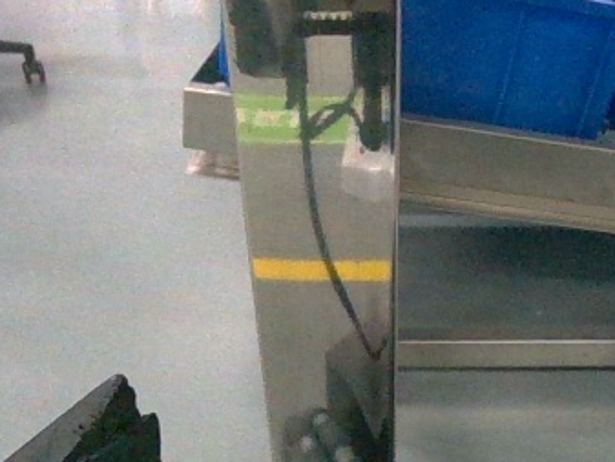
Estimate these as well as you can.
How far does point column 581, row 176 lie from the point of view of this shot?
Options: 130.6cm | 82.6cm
82.6cm
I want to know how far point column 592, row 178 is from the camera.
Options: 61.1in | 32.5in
32.5in
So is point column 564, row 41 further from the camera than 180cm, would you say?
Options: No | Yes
No
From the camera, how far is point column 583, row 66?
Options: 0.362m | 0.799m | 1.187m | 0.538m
0.799m
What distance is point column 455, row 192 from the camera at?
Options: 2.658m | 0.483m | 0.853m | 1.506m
0.853m
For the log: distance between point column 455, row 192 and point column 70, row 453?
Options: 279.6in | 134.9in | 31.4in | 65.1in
31.4in
